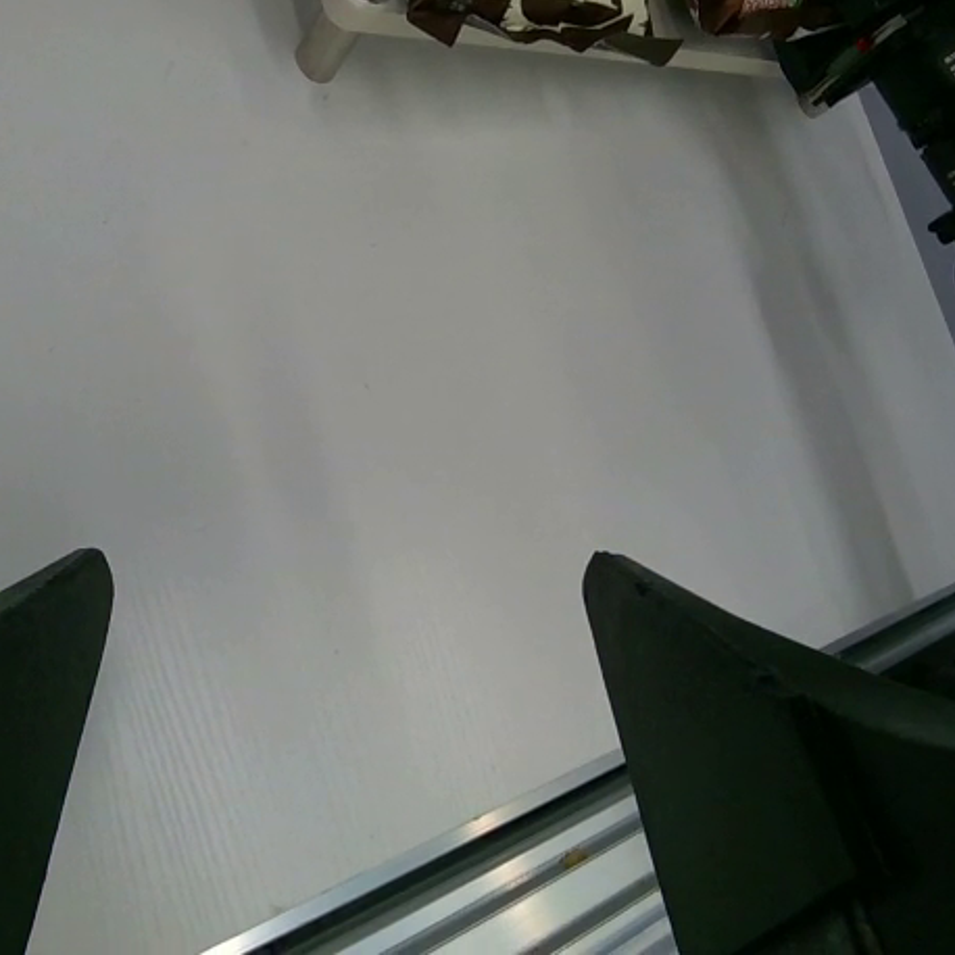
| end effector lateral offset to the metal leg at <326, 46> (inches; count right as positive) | -0.8 |
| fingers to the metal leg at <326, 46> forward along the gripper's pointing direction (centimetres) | 35.7 |
